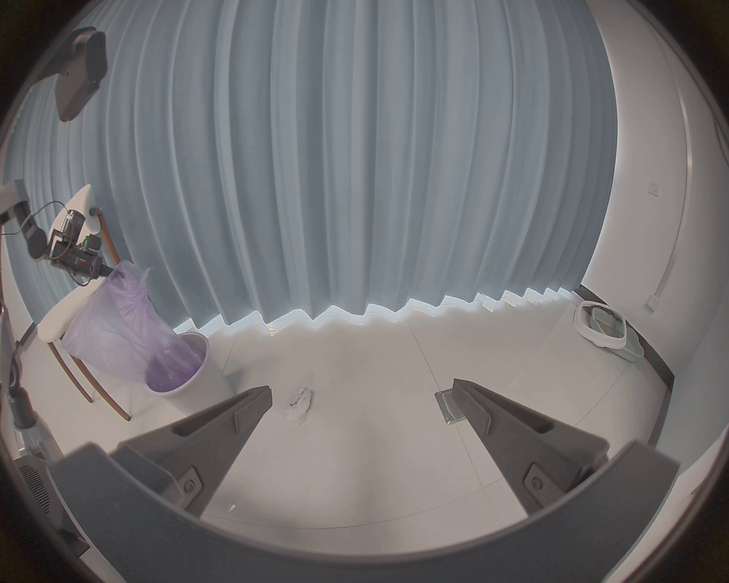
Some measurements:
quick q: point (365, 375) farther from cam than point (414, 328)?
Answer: No
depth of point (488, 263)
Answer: Approximately 852 mm
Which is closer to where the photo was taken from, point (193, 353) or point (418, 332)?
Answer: Point (193, 353)
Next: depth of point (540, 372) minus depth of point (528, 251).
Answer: Approximately -240 mm
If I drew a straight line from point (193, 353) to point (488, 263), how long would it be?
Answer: Approximately 1258 mm
